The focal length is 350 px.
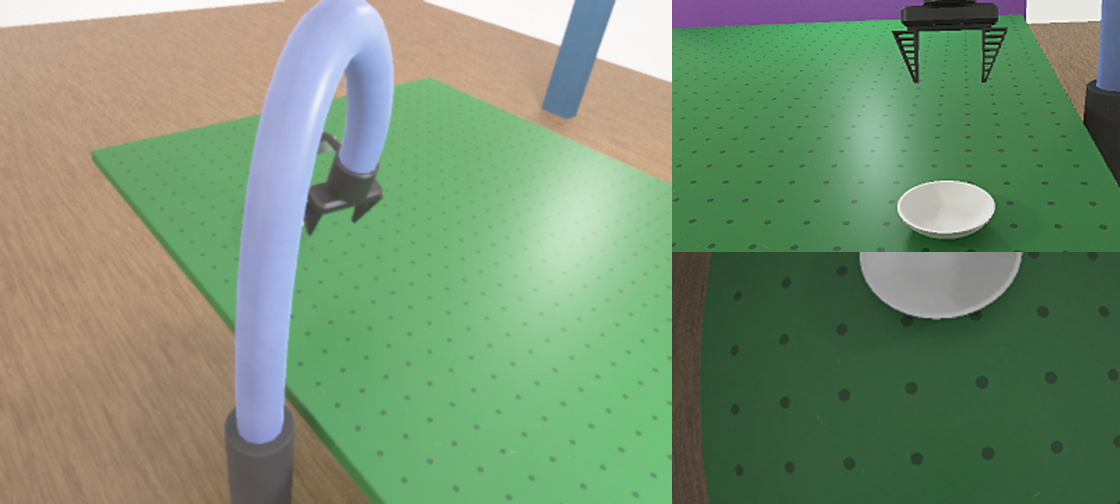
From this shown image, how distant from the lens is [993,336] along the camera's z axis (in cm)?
21.8

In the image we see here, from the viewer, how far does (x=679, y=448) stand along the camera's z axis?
3.727ft

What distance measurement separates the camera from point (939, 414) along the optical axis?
0.712 ft

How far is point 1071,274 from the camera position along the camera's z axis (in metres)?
0.215
